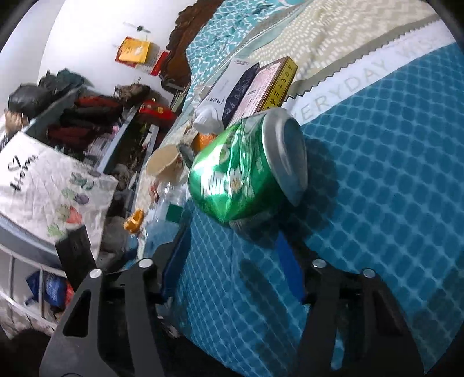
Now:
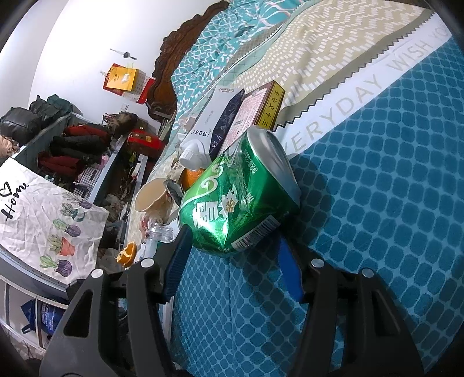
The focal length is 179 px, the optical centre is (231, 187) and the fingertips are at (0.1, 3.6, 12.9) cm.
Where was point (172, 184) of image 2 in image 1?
[184, 148]
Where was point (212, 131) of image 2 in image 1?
[226, 99]
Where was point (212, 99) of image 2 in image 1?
[227, 71]
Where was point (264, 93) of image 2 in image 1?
[278, 67]
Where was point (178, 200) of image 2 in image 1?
[189, 164]
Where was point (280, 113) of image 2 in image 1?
[292, 86]
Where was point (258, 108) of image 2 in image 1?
[271, 80]
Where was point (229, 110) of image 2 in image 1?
[244, 81]
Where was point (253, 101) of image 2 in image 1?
[267, 74]
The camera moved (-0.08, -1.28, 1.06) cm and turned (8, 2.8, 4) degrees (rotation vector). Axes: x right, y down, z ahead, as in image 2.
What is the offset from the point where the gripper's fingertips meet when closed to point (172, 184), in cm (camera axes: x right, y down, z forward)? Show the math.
Match in image 1: (184, 148)
Lens distortion: small
Without the rotation = (184, 148) rotated by (-8, -2.8, -4) degrees = (174, 177)
Parallax in y = 177 − 184 = -7 px, too small to triangulate
Depth ≈ 23.8 cm
Right of the camera ≈ -8.2 cm
Down from the camera ≈ -0.4 cm
Offset = (right, down, depth) − fingertips = (-8.2, -0.4, 23.8) − (0.1, 3.6, 12.9) = (-8.3, -4.0, 10.9) cm
Would the fingertips close on that exact spot? no
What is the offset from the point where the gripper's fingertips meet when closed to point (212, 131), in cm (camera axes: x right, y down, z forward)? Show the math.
Match in image 1: (226, 99)
Lens distortion: small
Without the rotation = (226, 99) rotated by (-8, -2.8, -4) degrees = (213, 129)
Parallax in y = 129 − 131 = -2 px, too small to triangulate
Depth ≈ 20.4 cm
Right of the camera ≈ -2.2 cm
Down from the camera ≈ -6.6 cm
Offset = (right, down, depth) − fingertips = (-2.2, -6.6, 20.4) − (0.1, 3.6, 12.9) = (-2.3, -10.2, 7.5) cm
Would the fingertips close on that exact spot? no
